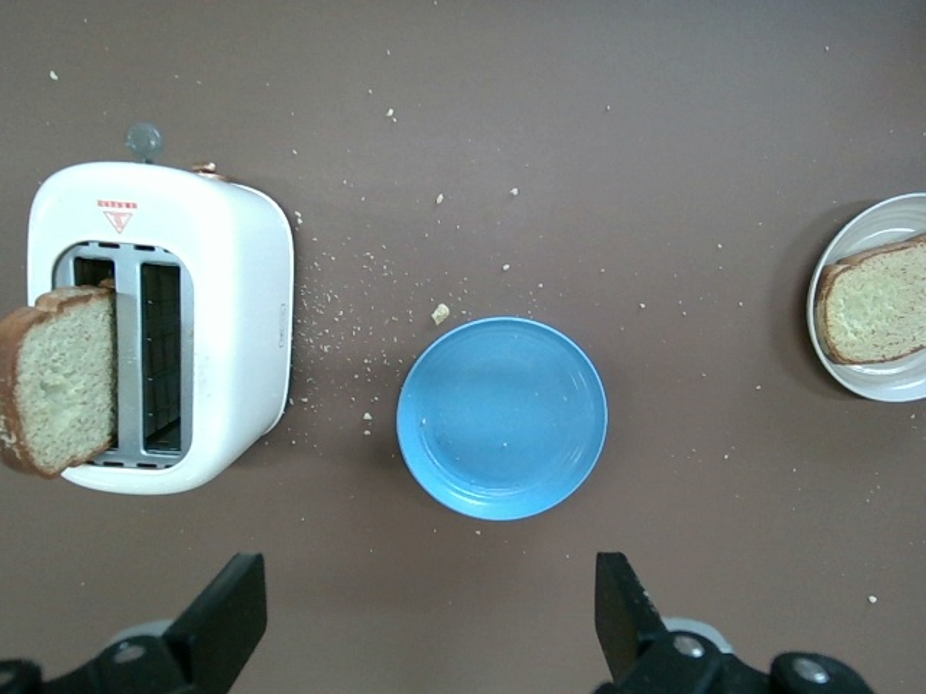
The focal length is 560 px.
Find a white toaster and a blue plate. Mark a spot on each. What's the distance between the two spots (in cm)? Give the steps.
White toaster: at (232, 302), depth ≈ 37.2 cm
Blue plate: at (501, 417), depth ≈ 54.5 cm
Offset across the image ≈ 21.2 cm
Depth offset = 54.5 - 37.2 = 17.3 cm
Distance = √(offset across the image² + depth offset²) = √(21.2² + 17.3²) = 27.4 cm
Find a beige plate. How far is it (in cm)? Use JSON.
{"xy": [868, 378], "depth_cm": 54.8}
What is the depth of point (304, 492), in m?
0.554
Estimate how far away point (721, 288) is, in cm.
53.8
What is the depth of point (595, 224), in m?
0.522
